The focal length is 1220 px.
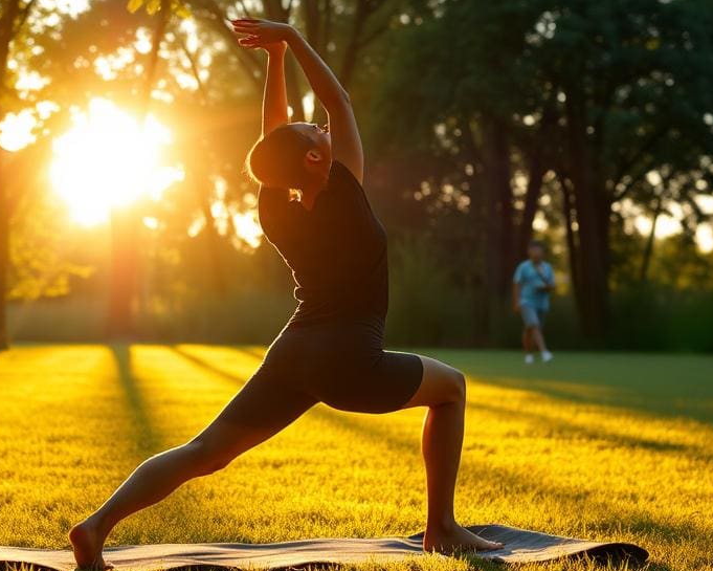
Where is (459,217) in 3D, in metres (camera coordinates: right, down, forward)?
(3.94, -2.62, 46.98)

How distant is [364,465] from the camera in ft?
27.5

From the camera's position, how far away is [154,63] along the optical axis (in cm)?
2682

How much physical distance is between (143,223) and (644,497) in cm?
4701

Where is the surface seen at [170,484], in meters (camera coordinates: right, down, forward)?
(-0.71, 0.75, 4.64)

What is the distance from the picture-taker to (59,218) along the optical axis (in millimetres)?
41577

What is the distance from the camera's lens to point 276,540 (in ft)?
18.1

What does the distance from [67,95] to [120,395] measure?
14.2 meters

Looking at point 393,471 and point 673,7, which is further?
point 673,7

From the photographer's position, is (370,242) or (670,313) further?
(670,313)

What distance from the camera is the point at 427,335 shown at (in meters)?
33.9

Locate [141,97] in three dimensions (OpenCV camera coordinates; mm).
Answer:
(-5161, -4505, 29211)

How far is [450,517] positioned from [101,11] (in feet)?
99.9

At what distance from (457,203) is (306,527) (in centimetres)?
4200

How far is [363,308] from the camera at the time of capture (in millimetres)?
4619

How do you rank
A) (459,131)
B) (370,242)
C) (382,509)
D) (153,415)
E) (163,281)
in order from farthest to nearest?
(163,281) → (459,131) → (153,415) → (382,509) → (370,242)

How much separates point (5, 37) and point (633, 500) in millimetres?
20553

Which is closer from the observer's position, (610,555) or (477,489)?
(610,555)

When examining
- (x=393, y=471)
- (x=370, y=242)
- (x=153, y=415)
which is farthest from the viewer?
(x=153, y=415)

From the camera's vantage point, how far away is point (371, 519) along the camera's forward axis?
6053mm

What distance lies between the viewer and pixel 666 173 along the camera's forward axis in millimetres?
42488

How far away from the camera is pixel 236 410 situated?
4.75 meters

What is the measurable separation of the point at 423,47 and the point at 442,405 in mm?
30260
